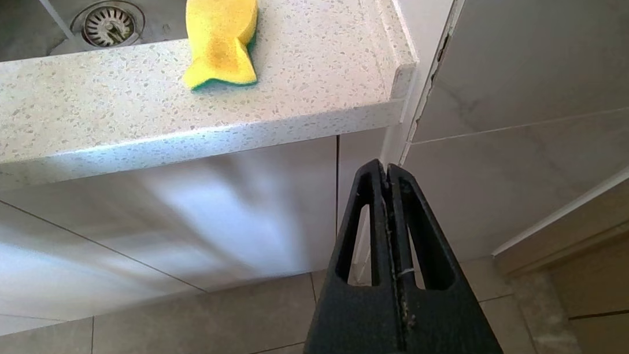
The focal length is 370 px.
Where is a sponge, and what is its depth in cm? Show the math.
Position in the image: (220, 39)
Edge pixels: (187, 40), (253, 41)
Size in the image = sqrt((253 - 187)^2 + (41 - 40)^2) = 66 px
Physical size ≈ 5.5 cm
Depth = focal length * physical size / size in the image = 370 * 5.5 / 66 = 30.8 cm
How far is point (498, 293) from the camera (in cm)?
115.8
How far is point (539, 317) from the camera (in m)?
1.123
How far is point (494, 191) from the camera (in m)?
0.593
